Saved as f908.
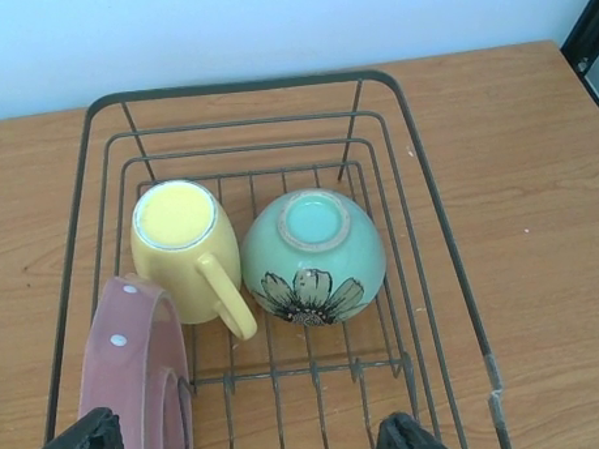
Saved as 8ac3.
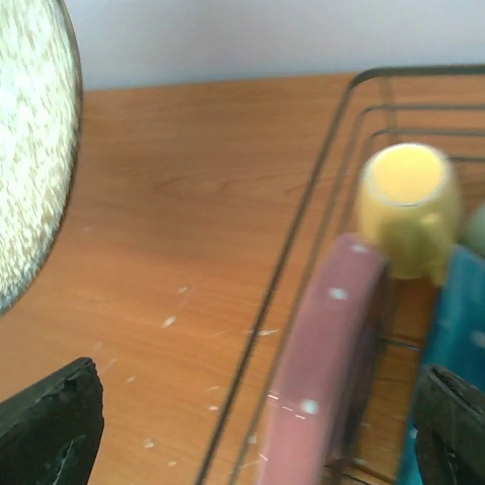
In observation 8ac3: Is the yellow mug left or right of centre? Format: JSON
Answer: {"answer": "right"}
